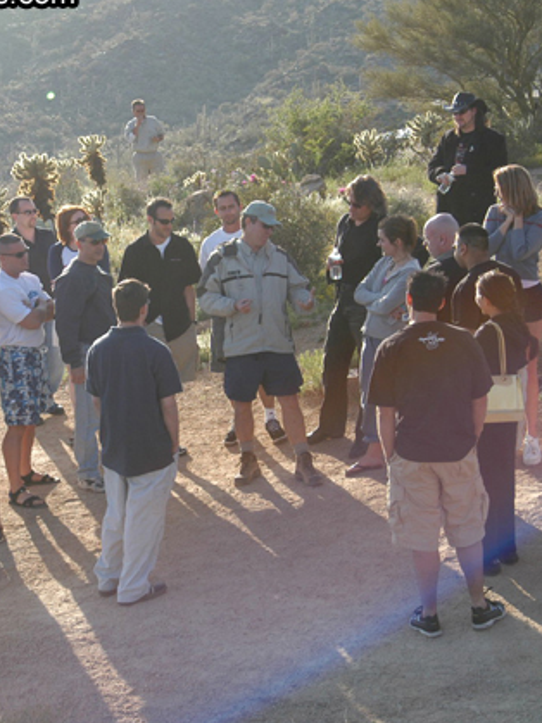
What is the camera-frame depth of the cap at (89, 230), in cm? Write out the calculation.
Opposite edges: (73, 234), (109, 233)
Real size parallel to the image plane ≈ 23.5 cm
Size in pixels = √((109 - 73)² + (234 - 233)²) = 36 px
Focal length ≈ 1850 px
Distance = focal length · real size / size in pixels = 1850 · 23.5 / 36 = 1207.6 cm
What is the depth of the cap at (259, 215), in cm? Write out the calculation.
Opposite edges: (242, 211), (280, 224)
Real size parallel to the image plane ≈ 25.3 cm
Size in pixels = √((280 - 242)² + (224 - 211)²) = 40 px
Distance = focal length · real size / size in pixels = 1850 · 25.3 / 40 = 1170.1 cm
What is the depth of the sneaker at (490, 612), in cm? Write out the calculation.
Opposite edges: (470, 612), (506, 612)
Real size parallel to the image plane ≈ 17.9 cm
Size in pixels = 506 - 470 = 36 px
Distance = focal length · real size / size in pixels = 1850 · 17.9 / 36 = 919.9 cm
